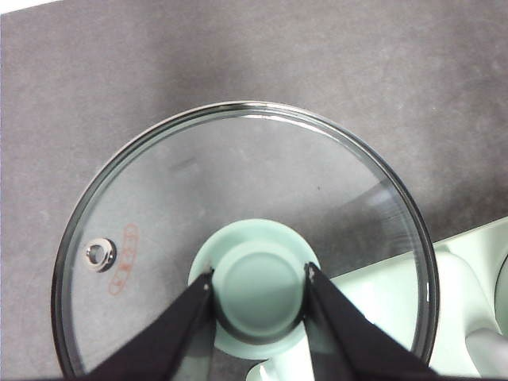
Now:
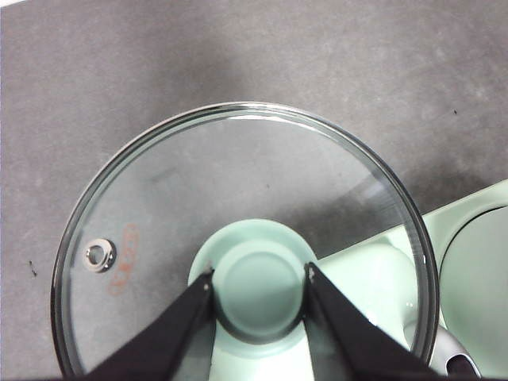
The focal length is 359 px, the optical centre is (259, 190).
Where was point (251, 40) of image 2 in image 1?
[309, 42]
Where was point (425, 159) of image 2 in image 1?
[477, 171]
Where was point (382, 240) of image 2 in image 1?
[443, 249]
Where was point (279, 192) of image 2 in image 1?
[330, 194]
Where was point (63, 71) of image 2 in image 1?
[125, 62]
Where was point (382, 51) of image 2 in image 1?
[438, 60]
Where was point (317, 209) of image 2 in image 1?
[368, 214]
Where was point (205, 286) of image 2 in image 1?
on the gripper
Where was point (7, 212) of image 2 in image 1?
[66, 196]
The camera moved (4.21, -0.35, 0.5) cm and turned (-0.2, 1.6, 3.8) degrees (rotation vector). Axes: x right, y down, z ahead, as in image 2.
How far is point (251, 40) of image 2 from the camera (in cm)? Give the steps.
In image 1: (309, 42)
Lens distortion: small
Corrected for the turn = (309, 42) rotated by (0.2, -1.6, -3.8) degrees = (289, 38)
Shift in x = 289 - 251 = 38 px
Pixels from centre = 289 - 259 = 30 px
Depth = (focal length * move right - pixels from centre * move ahead) / shift = (359 * 4.21 - 30 * 0.5) / 38 = (1511.39 - 15) / 38 = 1496.39 / 38 = 39.4 cm
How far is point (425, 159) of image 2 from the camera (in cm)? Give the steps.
In image 1: (477, 171)
Lens distortion: small
Corrected for the turn = (477, 171) rotated by (0.2, -1.6, -3.8) degrees = (462, 156)
Shift in x = 462 - 425 = 37 px
Pixels from centre = 462 - 259 = 203 px
Depth = (focal length * move right - pixels from centre * move ahead) / shift = (359 * 4.21 - 203 * 0.5) / 37 = (1511.39 - 101.5) / 37 = 1409.89 / 37 = 38.1 cm
